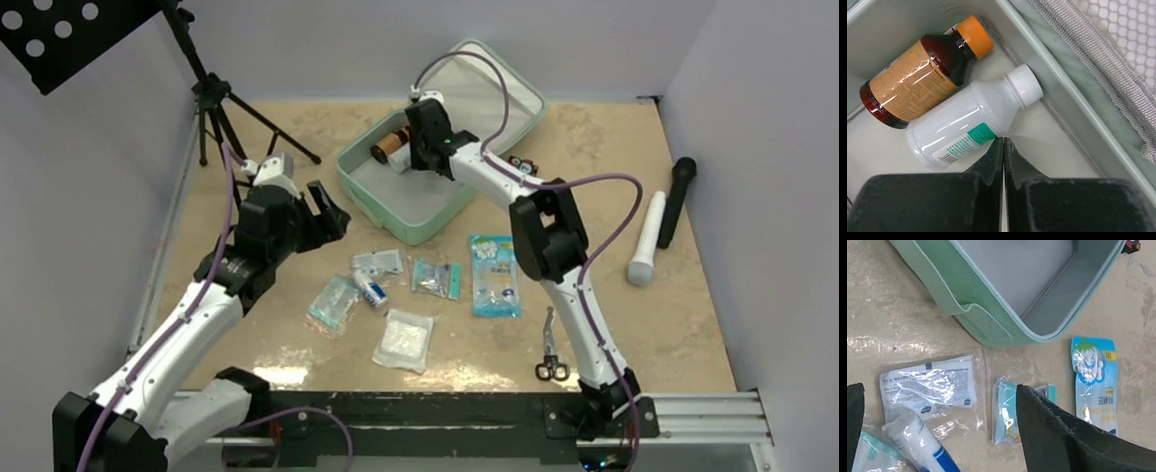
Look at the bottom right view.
Input: Is the gauze roll seen at 923,447 left or right of the gripper, and by how much in millimeters? Roughly is fine.
Output: That's 21 mm left.
Input: how far forward must the claw go to be level with the gauze roll seen at 923,447
[millimeters] Roughly is fine.
Output: Approx. 35 mm.
